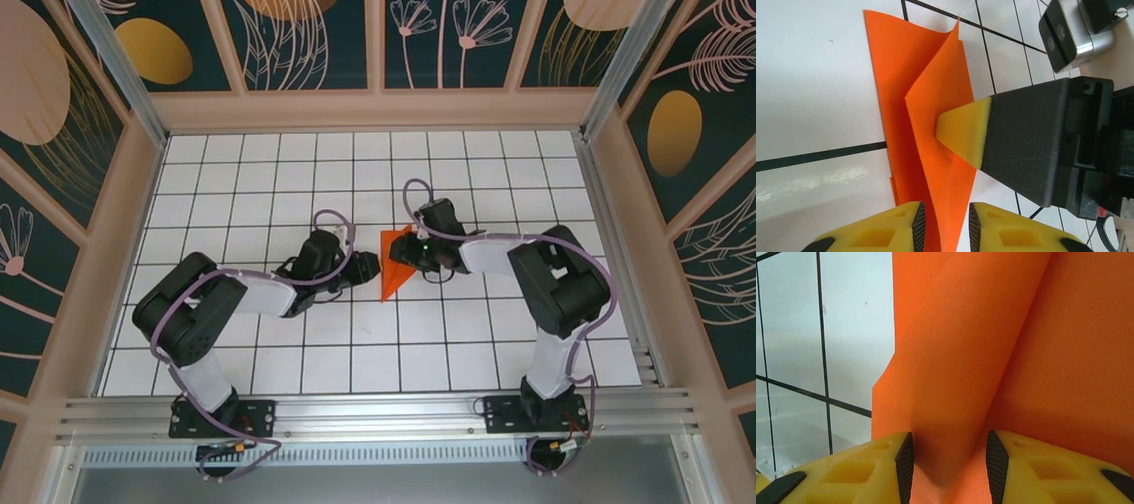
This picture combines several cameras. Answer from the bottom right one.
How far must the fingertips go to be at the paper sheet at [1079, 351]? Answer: 5.2 cm.
